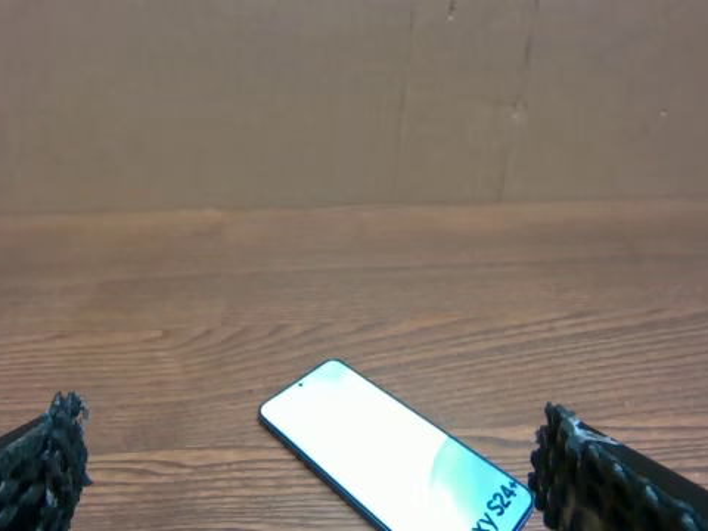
Q: Move the jaws to point at the phone seen at 419,484: how far each way in mm? Count right and down as positive.
A: +58, +154
Q: After a 55 mm push forward along its pointing axis, is the end effector still shy of the phone seen at 419,484? True or false?
A: true
